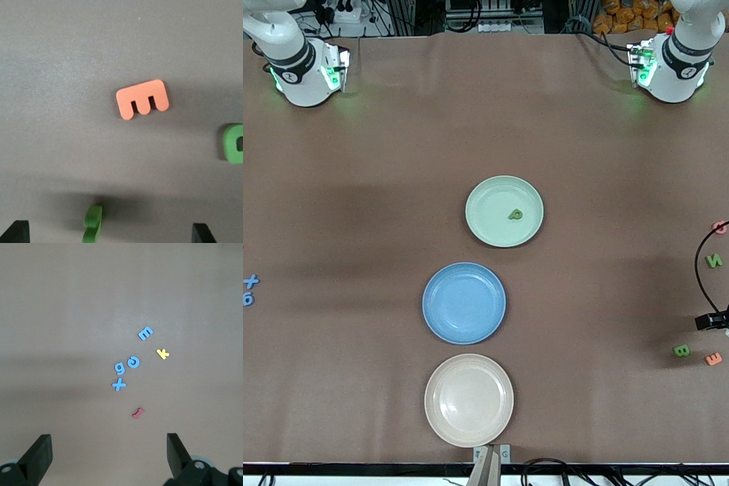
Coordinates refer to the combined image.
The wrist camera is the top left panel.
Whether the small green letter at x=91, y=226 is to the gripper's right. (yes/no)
No
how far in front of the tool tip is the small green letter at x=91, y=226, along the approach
I'd say 0.5in.
